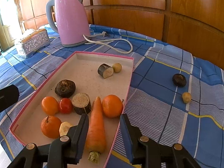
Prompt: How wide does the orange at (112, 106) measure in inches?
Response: 1.4

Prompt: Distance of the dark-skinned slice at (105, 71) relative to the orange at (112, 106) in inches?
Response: 4.4

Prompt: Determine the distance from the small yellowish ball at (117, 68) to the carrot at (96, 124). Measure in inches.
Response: 6.7

